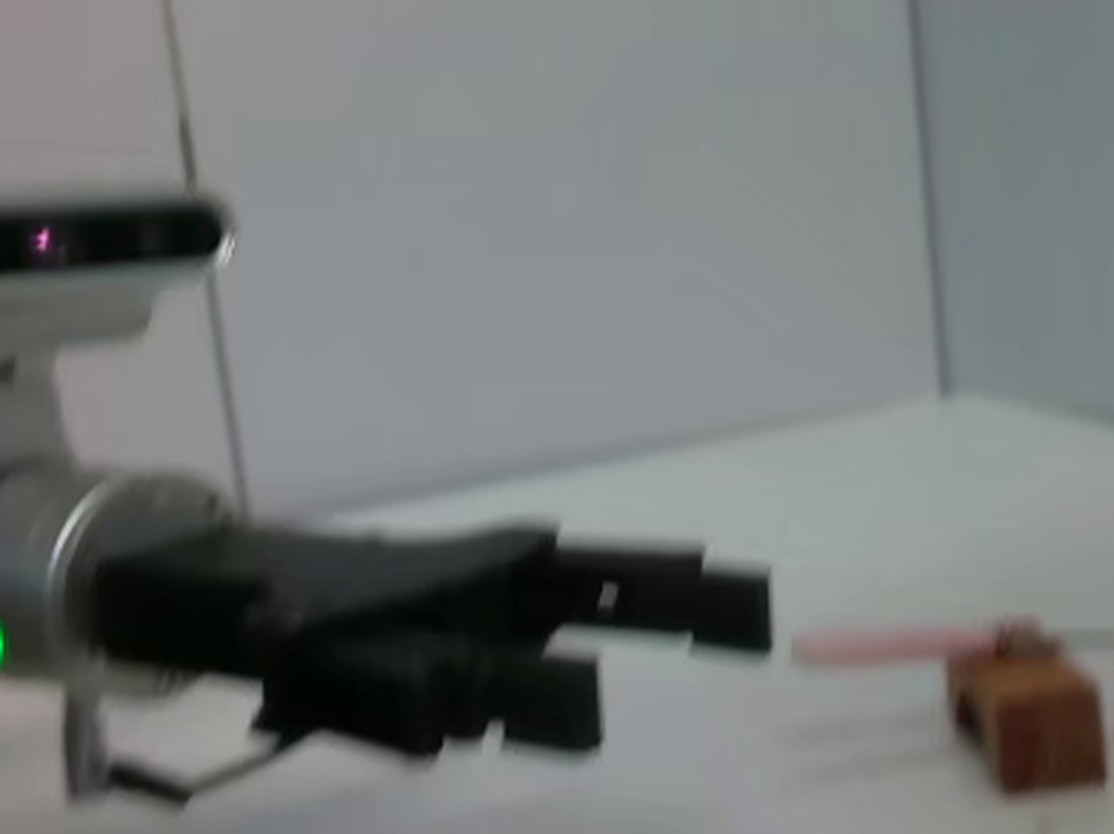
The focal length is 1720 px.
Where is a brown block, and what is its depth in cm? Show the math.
Pixel: (1026, 706)
Edges: (1019, 654), (1034, 790)
Apparent size = √((1034 - 1019)² + (790 - 654)²) = 137 px
Physical size ≈ 3.7 cm
Distance from the camera = focal length × physical size / apparent size = 1720 × 3.7 / 137 = 46.5 cm
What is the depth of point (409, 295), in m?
0.88
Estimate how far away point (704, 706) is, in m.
0.56
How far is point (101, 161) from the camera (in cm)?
81.6
